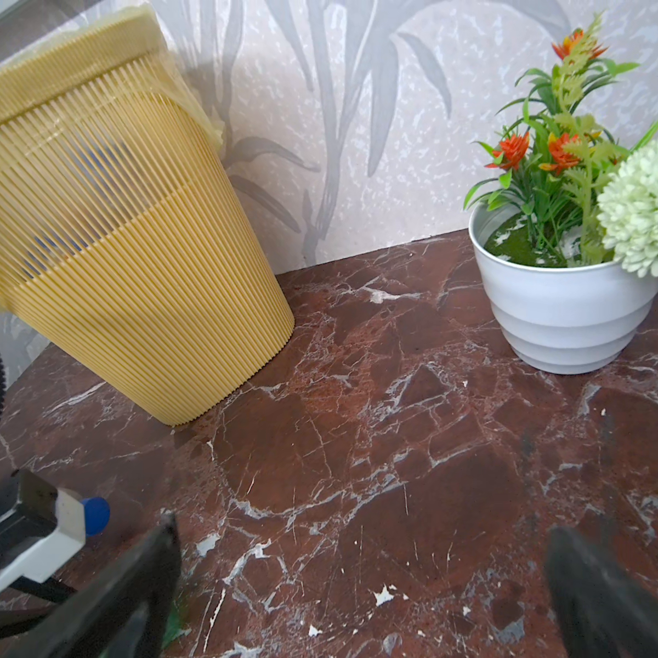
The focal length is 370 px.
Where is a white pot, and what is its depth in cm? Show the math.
Position in the image: (570, 313)
Edges: (479, 269), (633, 336)
Apparent size = √((633 - 479)² + (336 - 269)²) = 168 px
Real size ≈ 11.4 cm
Distance = focal length · real size / apparent size = 370 · 11.4 / 168 = 25.1 cm
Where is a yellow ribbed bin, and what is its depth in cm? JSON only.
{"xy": [51, 176], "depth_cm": 26.0}
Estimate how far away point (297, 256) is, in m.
0.59
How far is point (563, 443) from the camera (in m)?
0.26
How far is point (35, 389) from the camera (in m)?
0.60
